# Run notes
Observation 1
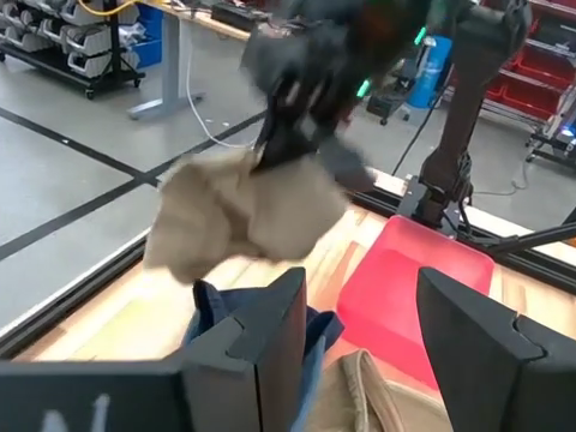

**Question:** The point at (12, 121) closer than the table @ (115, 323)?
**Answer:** no

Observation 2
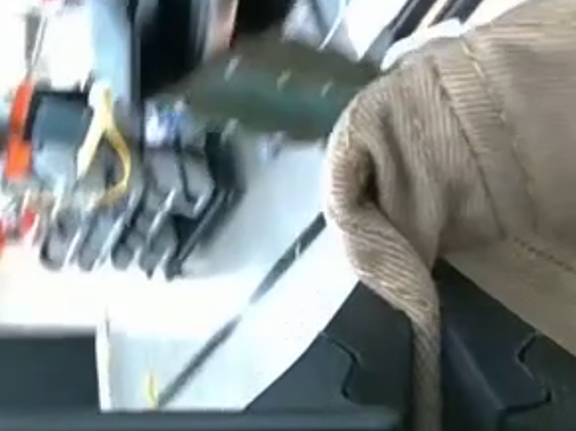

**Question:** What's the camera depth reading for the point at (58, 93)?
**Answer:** 2.6 m

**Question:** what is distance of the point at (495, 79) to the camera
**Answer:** 0.1 m

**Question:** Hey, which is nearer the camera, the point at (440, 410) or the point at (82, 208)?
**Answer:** the point at (440, 410)

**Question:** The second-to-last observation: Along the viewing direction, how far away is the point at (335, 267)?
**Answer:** 0.6 m

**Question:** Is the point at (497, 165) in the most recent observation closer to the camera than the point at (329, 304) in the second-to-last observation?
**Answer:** yes

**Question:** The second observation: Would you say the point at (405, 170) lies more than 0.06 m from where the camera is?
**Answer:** yes

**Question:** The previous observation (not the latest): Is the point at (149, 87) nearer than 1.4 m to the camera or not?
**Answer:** no

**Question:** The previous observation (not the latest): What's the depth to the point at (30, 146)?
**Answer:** 2.3 m

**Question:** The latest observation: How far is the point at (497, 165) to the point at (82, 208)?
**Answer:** 3.1 m

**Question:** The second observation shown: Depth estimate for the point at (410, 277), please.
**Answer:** 0.1 m

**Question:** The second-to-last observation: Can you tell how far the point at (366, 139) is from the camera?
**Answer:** 3.3 m

